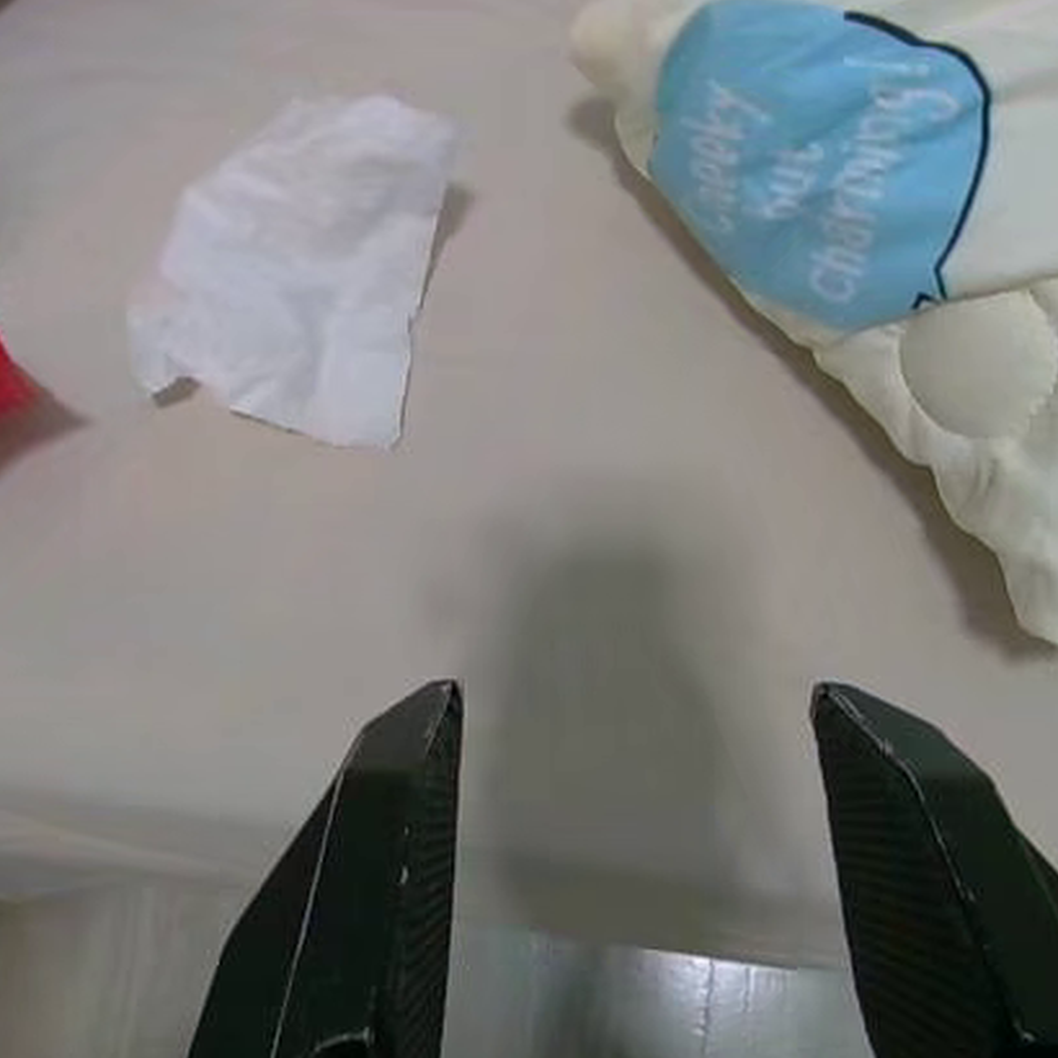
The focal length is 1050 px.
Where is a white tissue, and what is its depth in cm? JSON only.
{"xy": [282, 295], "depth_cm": 30.3}
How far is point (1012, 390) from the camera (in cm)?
22.9
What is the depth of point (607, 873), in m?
0.28
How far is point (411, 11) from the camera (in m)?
0.34
